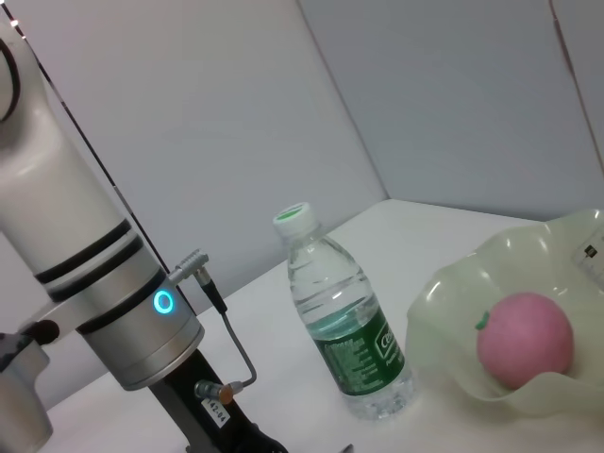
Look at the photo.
The plate at [454, 293] lies at roughly 0.497 meters from the camera.
The peach at [524, 339] lies at roughly 0.386 meters from the camera.
Pixel [501, 427] lies at roughly 0.392 meters from the camera.
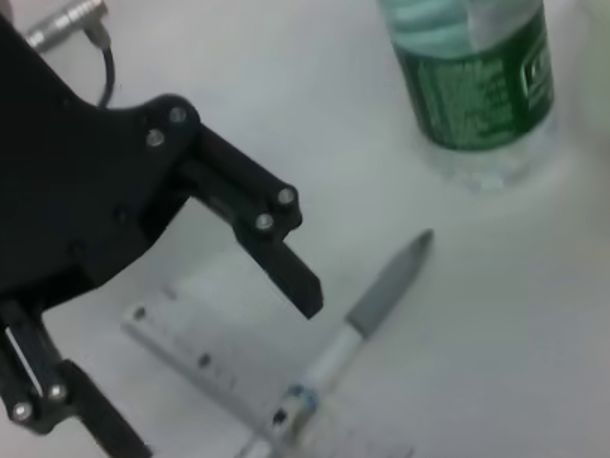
Pixel [262, 144] lies at roughly 0.456 meters from the camera.
The pen at [322, 364] lies at roughly 0.356 meters from the camera.
Pixel [114, 42] lies at roughly 0.551 meters from the camera.
